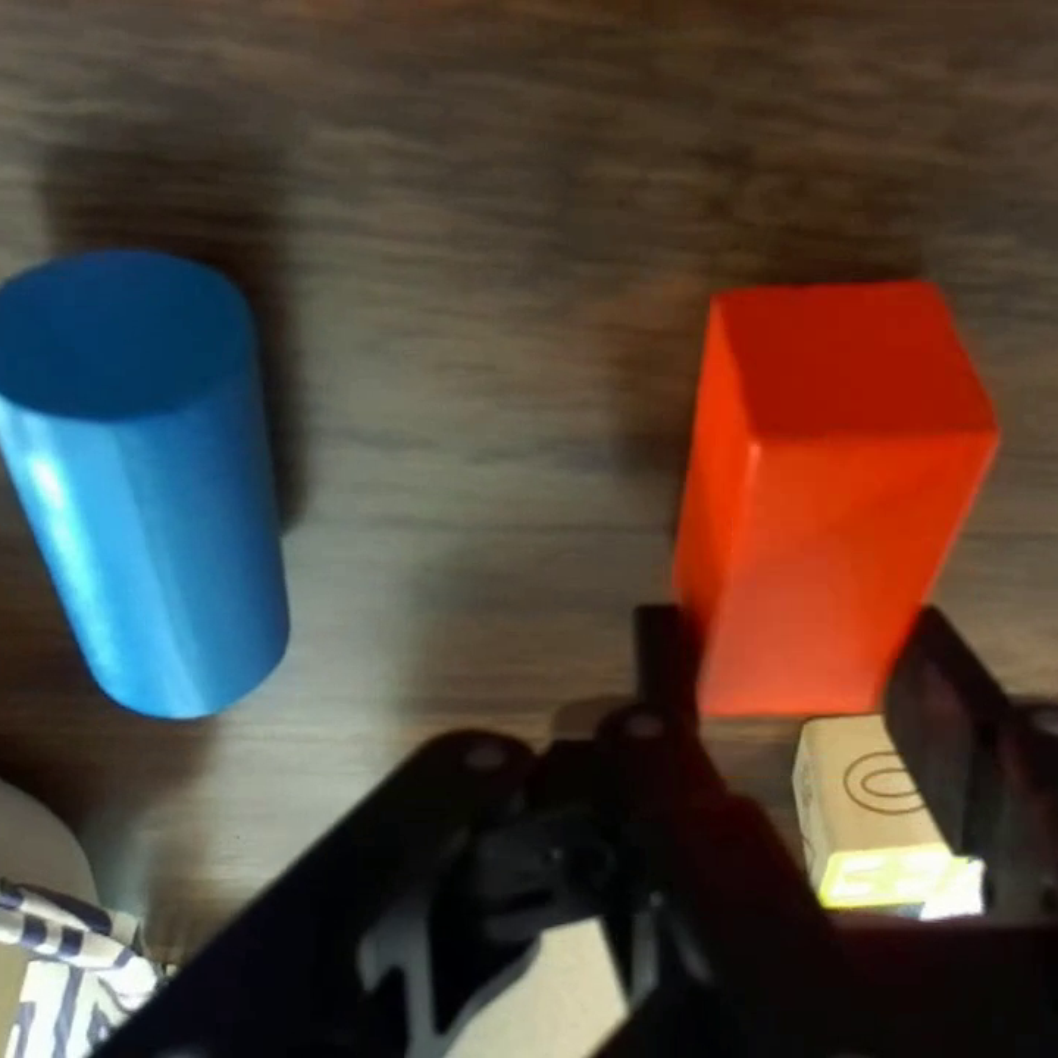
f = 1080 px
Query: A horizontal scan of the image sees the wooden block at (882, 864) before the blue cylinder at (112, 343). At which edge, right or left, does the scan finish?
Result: Left.
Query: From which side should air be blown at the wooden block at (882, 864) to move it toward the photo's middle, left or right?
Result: Right.
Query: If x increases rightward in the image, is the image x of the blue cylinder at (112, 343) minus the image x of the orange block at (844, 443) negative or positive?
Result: Negative.
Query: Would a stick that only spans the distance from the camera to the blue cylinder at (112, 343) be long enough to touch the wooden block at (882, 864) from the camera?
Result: No.
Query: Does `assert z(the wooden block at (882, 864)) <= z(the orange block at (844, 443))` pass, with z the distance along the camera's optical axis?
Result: No.
